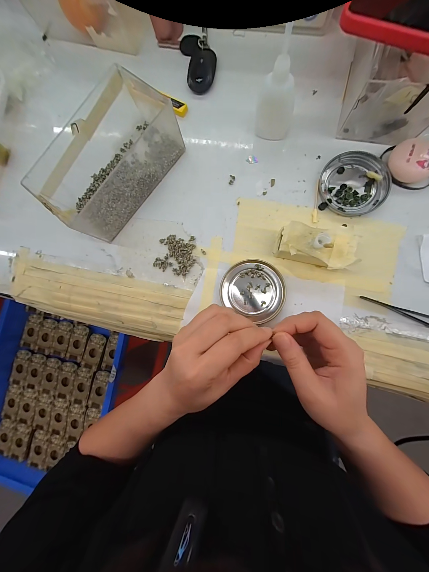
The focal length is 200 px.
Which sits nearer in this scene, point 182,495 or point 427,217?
point 182,495

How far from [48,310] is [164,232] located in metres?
0.214

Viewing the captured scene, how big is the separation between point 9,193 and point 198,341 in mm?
418

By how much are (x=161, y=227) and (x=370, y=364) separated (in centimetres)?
31.3

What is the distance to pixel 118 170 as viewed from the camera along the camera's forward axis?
11.32 inches

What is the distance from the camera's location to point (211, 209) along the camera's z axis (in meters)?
0.279

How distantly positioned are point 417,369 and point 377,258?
5.17 inches

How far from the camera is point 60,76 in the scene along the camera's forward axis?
344mm

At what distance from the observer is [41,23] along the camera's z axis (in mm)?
326

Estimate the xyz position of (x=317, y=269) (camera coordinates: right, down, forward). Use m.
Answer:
(0.128, -0.020, 0.254)

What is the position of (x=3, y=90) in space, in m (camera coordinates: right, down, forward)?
(-0.314, -0.291, 0.304)

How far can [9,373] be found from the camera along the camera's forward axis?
0.593m

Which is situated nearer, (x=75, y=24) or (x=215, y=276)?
(x=215, y=276)

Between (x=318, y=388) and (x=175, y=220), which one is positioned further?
(x=175, y=220)

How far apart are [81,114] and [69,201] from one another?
10.9 centimetres

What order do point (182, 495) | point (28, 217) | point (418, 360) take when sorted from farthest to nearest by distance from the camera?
point (28, 217) > point (418, 360) > point (182, 495)

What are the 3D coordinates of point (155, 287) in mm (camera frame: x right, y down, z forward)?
(-80, 1, 278)

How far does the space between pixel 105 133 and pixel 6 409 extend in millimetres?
778

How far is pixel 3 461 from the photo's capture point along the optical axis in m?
0.571

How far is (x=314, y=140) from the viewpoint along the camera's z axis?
0.269 meters

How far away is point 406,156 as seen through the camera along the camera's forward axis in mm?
230

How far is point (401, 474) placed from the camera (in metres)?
0.217

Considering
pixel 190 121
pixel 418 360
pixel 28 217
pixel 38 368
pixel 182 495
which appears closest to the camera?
pixel 182 495
